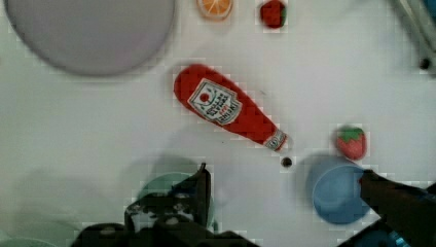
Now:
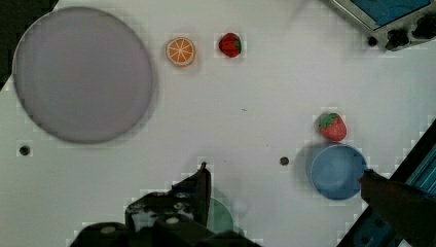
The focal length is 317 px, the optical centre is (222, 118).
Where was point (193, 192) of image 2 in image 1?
on the gripper
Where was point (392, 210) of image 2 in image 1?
on the gripper
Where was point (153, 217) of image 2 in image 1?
on the gripper
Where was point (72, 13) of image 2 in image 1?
out of view
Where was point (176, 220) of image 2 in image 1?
on the gripper
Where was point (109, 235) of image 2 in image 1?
on the gripper
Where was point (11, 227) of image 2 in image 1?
out of view
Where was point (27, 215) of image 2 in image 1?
out of view
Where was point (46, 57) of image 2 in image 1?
out of view
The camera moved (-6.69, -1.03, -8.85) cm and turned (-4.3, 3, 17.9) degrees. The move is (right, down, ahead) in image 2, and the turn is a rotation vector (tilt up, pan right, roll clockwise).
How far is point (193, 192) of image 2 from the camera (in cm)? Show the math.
Match in image 1: it moves with the camera, so can't triangulate
Estimated depth: about 12.5 cm
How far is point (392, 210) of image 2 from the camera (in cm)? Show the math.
Match in image 1: it moves with the camera, so can't triangulate
Estimated depth: about 14.0 cm
